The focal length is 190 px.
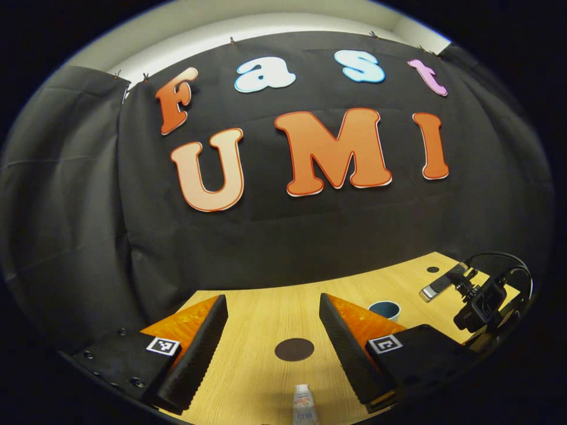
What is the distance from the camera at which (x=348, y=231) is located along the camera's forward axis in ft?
2.019

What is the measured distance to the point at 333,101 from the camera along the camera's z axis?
56.9 centimetres

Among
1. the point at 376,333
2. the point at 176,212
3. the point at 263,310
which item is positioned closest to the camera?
the point at 376,333

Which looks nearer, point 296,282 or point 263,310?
point 263,310

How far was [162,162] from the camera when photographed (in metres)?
0.635

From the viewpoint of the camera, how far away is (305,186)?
0.596 metres

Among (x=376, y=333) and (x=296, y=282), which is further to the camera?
(x=296, y=282)

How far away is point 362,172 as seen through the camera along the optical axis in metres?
0.583

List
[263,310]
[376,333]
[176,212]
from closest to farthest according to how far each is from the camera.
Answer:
[376,333], [263,310], [176,212]

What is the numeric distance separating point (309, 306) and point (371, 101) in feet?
2.782

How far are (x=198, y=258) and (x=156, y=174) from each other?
0.429 metres

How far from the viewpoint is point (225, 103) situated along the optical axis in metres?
0.603

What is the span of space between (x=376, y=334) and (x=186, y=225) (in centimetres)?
69.8

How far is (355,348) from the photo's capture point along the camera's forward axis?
0.064 m

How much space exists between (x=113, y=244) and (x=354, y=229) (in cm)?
89.2

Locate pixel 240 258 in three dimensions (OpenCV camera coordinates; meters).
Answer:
(-0.153, 0.185, 0.642)

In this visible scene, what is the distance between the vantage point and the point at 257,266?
25.39 inches

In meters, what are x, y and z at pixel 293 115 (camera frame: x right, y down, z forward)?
(0.038, -0.377, 0.572)

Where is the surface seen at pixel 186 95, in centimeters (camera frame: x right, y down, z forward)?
(-43.2, -61.8, 62.2)

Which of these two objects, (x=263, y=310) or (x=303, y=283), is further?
(x=303, y=283)

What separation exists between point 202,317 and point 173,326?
0.072ft

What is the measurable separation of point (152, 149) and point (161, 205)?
11.51 inches

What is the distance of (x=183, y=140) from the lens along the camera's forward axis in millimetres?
627
